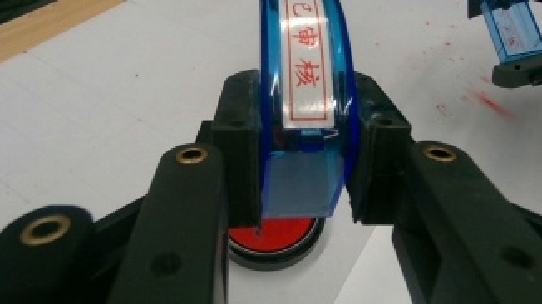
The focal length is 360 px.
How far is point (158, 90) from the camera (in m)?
0.301
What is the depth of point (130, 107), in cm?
28.7
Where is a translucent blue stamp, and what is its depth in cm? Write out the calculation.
Pixel: (308, 83)
Opposite edges: (261, 100), (354, 100)
Span in the image = 354 - 261 = 93 px
Actual span ≈ 2.4 cm
Distance from the camera = focal length * actual span / span in the image = 360 * 2.4 / 93 = 9.3 cm
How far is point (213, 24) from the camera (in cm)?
37.4
